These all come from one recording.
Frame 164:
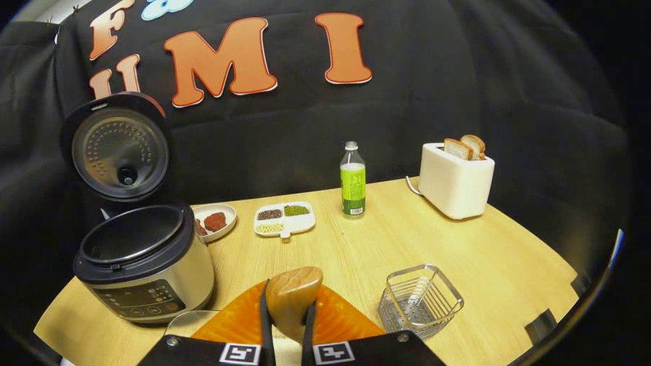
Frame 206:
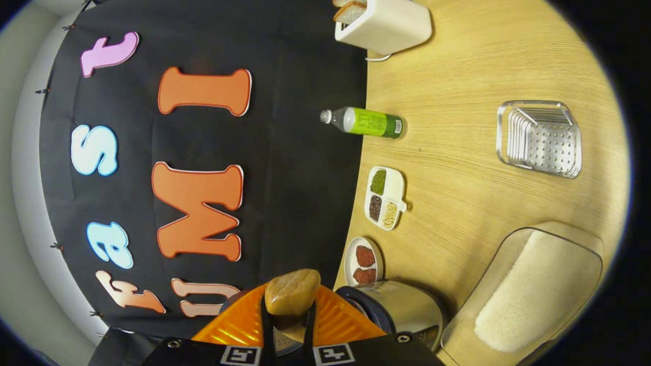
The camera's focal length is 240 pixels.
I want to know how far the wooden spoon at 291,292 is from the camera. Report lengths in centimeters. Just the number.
10.1

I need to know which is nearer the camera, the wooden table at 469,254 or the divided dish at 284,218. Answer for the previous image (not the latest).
wooden table

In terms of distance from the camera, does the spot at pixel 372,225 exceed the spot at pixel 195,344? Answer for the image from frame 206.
yes

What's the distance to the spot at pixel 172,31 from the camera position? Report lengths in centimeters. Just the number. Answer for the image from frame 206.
48.6

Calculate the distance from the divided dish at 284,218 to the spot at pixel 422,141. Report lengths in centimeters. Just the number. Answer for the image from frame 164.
61.9

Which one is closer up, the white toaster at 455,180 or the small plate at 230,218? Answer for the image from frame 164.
white toaster

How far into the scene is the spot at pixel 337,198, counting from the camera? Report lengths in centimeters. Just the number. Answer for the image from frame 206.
81.6

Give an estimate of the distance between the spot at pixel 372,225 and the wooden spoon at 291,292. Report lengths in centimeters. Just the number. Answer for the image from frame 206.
64.9

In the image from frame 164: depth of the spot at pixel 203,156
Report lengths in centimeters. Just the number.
72.6

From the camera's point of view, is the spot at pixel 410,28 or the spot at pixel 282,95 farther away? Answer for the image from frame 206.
spot at pixel 282,95

